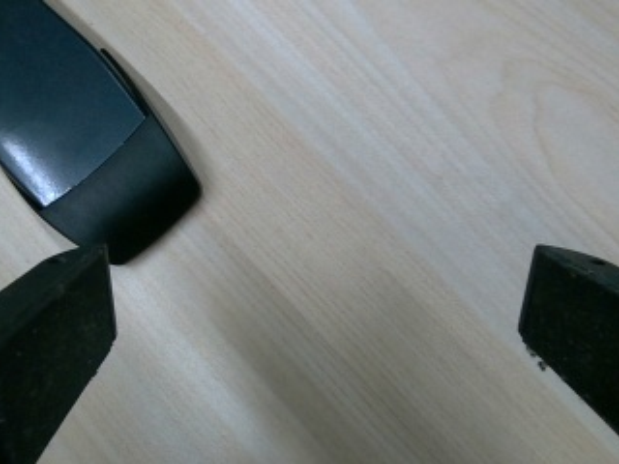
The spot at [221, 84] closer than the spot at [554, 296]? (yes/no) no
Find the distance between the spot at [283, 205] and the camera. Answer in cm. 13.9
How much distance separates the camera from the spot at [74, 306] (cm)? 7.0
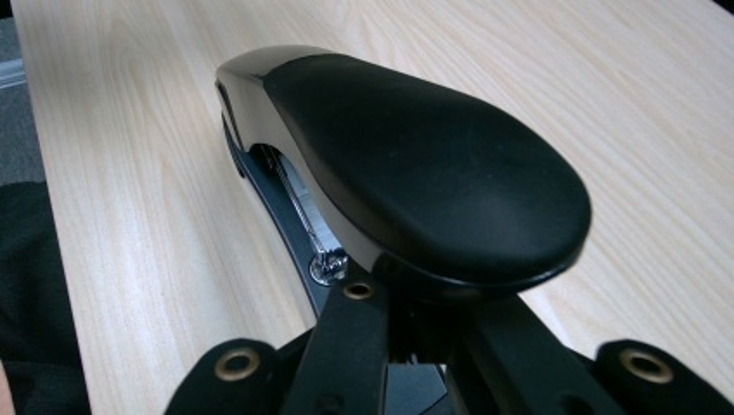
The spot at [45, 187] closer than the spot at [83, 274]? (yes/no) no
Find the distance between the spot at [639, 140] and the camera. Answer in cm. 28.7
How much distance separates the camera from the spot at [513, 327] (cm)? 6.4
